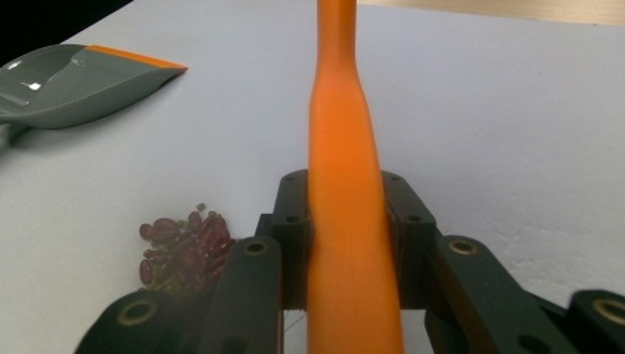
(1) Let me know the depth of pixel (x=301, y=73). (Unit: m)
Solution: Approximately 0.295 m
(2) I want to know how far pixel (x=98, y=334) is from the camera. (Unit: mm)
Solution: Approximately 51 mm
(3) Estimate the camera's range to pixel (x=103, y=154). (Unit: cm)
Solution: Approximately 26.6 cm
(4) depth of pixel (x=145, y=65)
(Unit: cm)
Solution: Approximately 34.4 cm
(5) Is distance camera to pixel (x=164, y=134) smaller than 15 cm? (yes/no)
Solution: No
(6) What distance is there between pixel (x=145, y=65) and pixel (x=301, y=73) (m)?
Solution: Approximately 0.179 m
